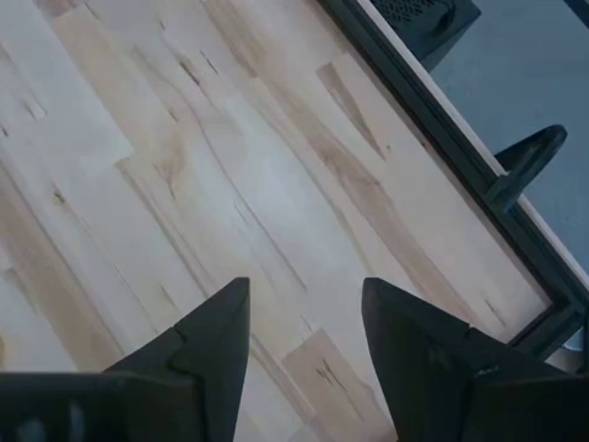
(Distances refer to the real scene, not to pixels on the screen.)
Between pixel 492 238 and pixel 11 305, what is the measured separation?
0.411m

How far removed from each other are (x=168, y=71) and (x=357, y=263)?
0.241 metres

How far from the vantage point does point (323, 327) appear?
33.3 cm

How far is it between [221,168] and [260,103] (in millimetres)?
72

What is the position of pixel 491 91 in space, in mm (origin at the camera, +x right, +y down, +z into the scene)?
(642, -424, 1344)

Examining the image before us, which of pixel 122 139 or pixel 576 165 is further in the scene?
pixel 576 165

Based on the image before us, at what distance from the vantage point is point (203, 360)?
0.199ft

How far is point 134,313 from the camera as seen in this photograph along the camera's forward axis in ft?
1.020

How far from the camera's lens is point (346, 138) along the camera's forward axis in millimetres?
369

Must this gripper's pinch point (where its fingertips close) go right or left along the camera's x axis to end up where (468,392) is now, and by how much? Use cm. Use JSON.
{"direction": "right", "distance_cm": 2.2}

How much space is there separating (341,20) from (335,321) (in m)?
0.279

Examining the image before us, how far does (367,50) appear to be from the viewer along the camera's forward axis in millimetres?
379

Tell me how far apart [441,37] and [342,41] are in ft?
1.412

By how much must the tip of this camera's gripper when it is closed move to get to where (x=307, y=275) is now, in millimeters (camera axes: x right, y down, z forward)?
(7, 27, 229)

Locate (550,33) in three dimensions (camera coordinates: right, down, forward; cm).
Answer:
(87.5, -64.3, 141.9)

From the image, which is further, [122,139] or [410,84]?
[410,84]

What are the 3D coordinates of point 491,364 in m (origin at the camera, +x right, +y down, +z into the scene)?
(0.030, 0.022, 0.062)

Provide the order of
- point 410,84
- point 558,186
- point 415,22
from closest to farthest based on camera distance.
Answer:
point 410,84 < point 415,22 < point 558,186

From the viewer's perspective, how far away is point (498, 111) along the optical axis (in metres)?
1.333

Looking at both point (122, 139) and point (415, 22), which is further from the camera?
point (415, 22)

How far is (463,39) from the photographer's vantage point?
1368 millimetres

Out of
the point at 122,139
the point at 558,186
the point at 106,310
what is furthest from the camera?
the point at 558,186

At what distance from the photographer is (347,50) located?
38.6cm

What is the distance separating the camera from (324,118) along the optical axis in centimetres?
36.9

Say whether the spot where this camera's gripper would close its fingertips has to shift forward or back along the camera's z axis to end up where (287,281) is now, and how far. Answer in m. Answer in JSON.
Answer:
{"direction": "forward", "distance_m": 0.226}

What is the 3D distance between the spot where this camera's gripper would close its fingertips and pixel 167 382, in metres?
0.067

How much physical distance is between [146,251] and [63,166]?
0.336 ft
